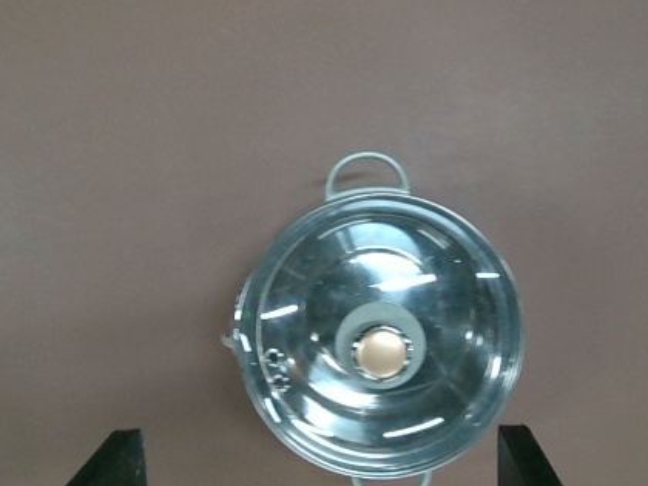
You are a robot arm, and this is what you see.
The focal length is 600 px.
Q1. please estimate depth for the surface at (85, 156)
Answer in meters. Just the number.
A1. 0.641

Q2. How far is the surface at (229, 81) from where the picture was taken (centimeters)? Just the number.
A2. 62.8

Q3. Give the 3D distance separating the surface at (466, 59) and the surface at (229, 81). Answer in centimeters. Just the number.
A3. 25.1

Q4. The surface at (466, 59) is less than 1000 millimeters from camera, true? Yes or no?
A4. yes

